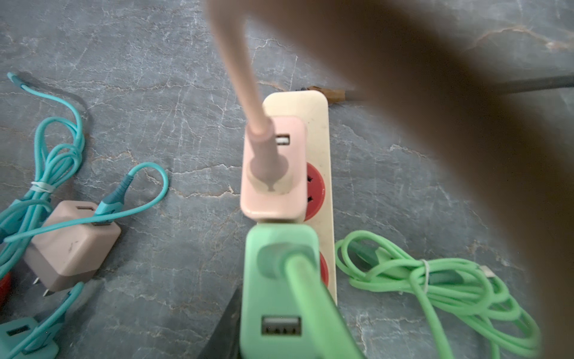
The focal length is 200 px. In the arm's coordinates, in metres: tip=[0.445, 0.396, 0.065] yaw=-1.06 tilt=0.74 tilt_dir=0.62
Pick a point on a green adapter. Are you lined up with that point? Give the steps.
Green adapter: at (260, 337)
Going straight down, the gripper lands at: (281, 293)
Gap right in the image ≈ -0.003 m
Gap up in the image ≈ -0.004 m
Image right, in the arm's axes = (cos(yaw), sin(yaw)) = (cos(-1.06), sin(-1.06)) = (0.489, -0.872)
Image up, in the arm's axes = (-sin(yaw), cos(yaw)) = (0.872, 0.489)
Move = gap right × image right + gap up × image up = -0.003 × (0.489, -0.872) + (-0.004) × (0.872, 0.489) = (-0.005, 0.001) m
Target = tip + move = (0.445, 0.396) + (-0.005, 0.001) = (0.440, 0.397) m
Distance to move = √((-0.005)² + 0.001²) = 0.005 m
Lined up (within 0.02 m)? 0.005 < 0.02, so yes
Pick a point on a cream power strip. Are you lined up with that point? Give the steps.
Cream power strip: at (305, 105)
Going straight down, the gripper lands at: (281, 293)
Gap right in the image ≈ 0.014 m
Gap up in the image ≈ 0.103 m
Image right, in the arm's axes = (cos(yaw), sin(yaw)) = (cos(-1.06), sin(-1.06)) = (0.489, -0.872)
Image up, in the arm's axes = (-sin(yaw), cos(yaw)) = (0.872, 0.489)
Move = gap right × image right + gap up × image up = 0.014 × (0.489, -0.872) + 0.103 × (0.872, 0.489) = (0.097, 0.038) m
Target = tip + move = (0.445, 0.396) + (0.097, 0.038) = (0.542, 0.434) m
Distance to move = √(0.097² + 0.038²) = 0.104 m
Lined up (within 0.02 m)? 0.104 ≥ 0.02, so no
